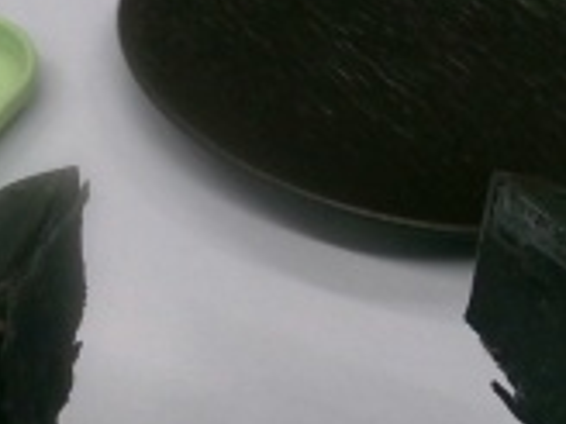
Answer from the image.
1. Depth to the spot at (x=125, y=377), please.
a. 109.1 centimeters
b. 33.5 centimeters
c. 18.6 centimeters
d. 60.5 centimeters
c
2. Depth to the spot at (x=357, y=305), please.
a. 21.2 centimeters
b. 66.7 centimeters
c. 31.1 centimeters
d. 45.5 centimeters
a
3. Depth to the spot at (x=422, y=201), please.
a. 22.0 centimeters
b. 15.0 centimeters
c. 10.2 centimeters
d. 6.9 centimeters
a
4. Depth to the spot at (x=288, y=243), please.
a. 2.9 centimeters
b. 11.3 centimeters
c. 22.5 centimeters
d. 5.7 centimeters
c
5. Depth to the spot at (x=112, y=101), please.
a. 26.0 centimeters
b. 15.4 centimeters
a
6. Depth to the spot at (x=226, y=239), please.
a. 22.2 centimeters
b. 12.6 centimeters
a
